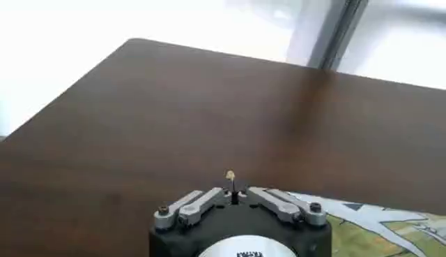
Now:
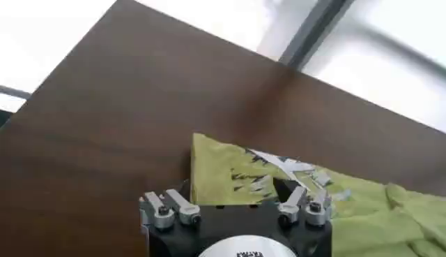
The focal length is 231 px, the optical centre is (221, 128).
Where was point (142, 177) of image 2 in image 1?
[118, 195]
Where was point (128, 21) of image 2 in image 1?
[133, 55]
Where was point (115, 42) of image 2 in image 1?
[117, 73]
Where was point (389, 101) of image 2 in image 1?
out of view
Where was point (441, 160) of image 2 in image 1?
out of view
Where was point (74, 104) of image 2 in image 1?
[64, 131]
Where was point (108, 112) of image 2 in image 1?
[96, 133]
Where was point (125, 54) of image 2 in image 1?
[125, 81]
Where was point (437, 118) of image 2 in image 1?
out of view
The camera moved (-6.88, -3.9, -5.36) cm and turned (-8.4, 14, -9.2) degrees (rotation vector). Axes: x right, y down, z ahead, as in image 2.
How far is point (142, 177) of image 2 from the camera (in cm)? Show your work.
Same point in image 1: (118, 195)
Lens distortion: small
With the camera's turn undone = (118, 195) rotated by (8.4, -14, 9.2) degrees = (36, 143)
Disparity in x = 36 - 142 = -106 px
Pixels from centre = 36 - 221 = -185 px
Depth = (focal length * move right - pixels from centre * move ahead) / disparity = (231 * (-6.88) - (-185) * (-5.36)) / (-106) = (-1589.28 - 991.6) / (-106) = -2580.88 / (-106) = 24.3 cm
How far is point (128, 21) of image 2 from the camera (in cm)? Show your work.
Same point in image 1: (133, 55)
Lens distortion: small
With the camera's turn undone = (133, 55) rotated by (8.4, -14, 9.2) degrees = (70, -19)
Disparity in x = 70 - 128 = -58 px
Pixels from centre = 70 - 221 = -151 px
Depth = (focal length * move right - pixels from centre * move ahead) / disparity = (231 * (-6.88) - (-151) * (-5.36)) / (-58) = (-1589.28 - 809.36) / (-58) = -2398.64 / (-58) = 41.4 cm
